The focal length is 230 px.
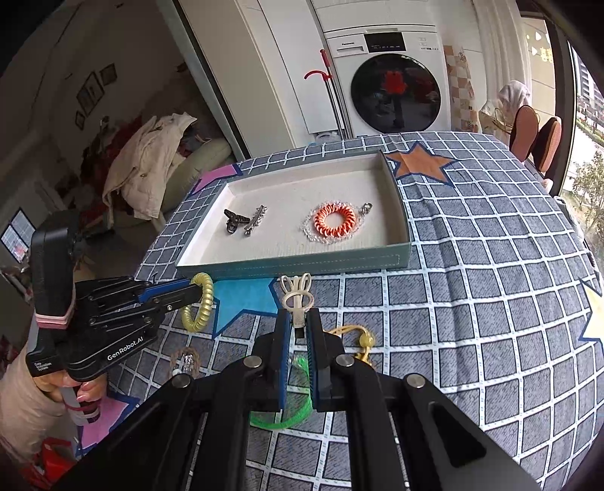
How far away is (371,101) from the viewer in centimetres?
98.9

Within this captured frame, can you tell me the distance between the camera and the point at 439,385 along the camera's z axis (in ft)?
0.455

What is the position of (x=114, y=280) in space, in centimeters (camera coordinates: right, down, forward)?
(-18.6, 2.3, 18.4)

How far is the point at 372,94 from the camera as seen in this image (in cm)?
95.7

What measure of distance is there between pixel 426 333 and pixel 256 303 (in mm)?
178

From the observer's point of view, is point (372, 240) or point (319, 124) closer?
point (372, 240)

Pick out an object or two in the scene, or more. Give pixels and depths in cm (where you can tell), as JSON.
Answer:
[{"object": "cream hair clip", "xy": [298, 293], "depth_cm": 13.9}, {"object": "yellow coil bracelet", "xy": [204, 302]}]

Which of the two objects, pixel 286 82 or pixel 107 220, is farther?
pixel 107 220

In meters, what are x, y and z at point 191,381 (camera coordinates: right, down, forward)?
(-0.034, 0.040, 0.062)

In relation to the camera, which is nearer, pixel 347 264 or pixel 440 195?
pixel 347 264

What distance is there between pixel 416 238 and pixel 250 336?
0.211 meters

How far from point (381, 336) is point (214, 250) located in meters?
0.263

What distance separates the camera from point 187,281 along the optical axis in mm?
214

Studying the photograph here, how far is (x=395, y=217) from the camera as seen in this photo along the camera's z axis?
10.38 inches

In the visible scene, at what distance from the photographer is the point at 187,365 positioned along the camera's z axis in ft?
0.725

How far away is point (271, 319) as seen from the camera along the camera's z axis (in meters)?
0.234

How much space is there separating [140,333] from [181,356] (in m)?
0.116

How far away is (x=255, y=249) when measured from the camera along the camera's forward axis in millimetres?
308
